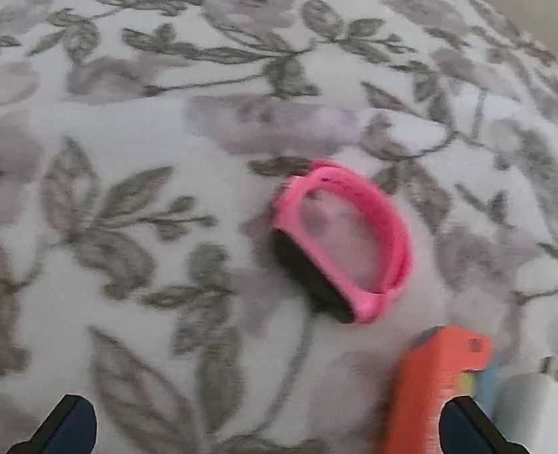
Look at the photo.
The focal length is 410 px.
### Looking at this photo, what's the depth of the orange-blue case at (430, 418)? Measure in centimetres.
12.1 cm, roughly.

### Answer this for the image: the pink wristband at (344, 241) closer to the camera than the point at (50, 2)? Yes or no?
Yes

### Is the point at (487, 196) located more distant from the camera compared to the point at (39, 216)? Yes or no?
Yes

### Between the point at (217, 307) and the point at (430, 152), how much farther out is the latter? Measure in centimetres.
About 4.5 cm.

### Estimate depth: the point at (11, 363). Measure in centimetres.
The point at (11, 363) sits about 12.3 cm away.

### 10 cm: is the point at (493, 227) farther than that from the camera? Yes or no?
Yes

